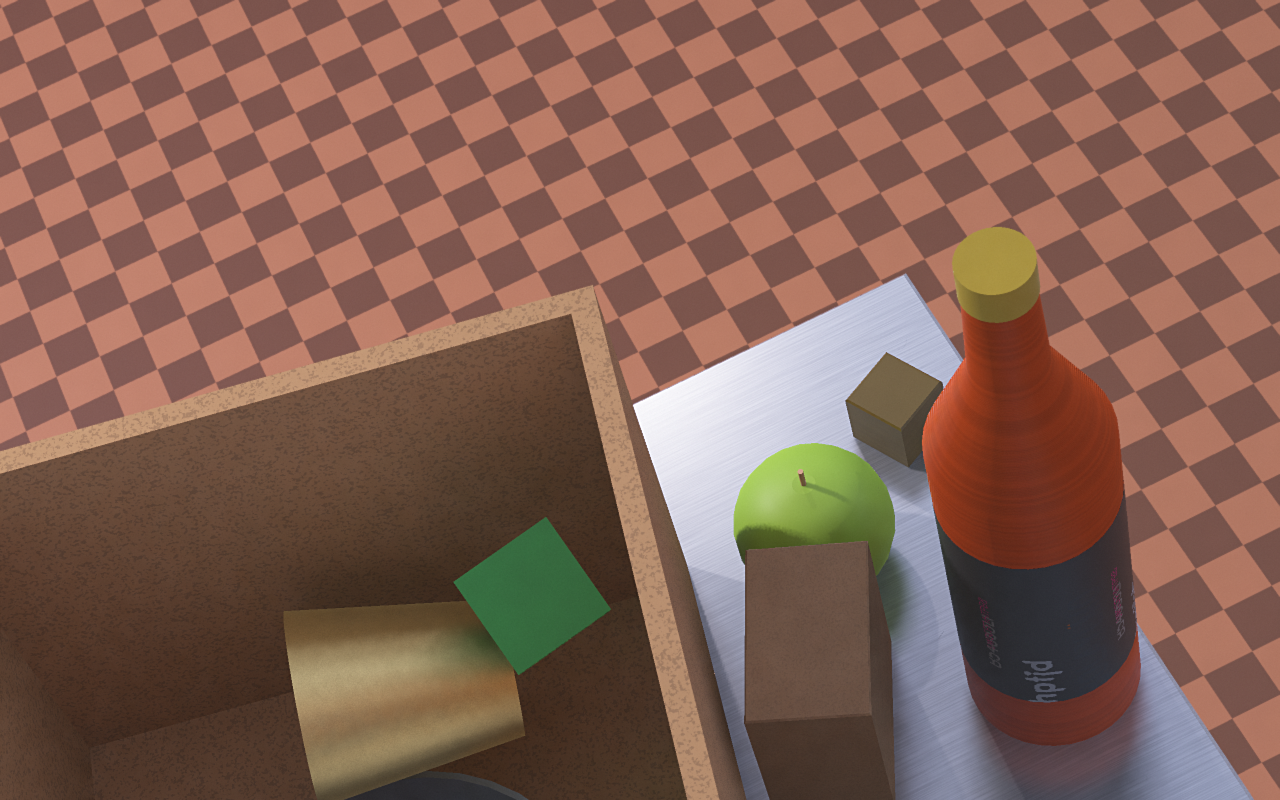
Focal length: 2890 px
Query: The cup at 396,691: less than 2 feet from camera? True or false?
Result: False.
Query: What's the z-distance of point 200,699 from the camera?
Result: Looking through the camera, point 200,699 is about 4.3 feet away.
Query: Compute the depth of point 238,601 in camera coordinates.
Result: Measured from the camera, point 238,601 is 4.2 feet away.
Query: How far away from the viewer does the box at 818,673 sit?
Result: The distance between the camera and the box at 818,673 comes out to 3.9 feet.
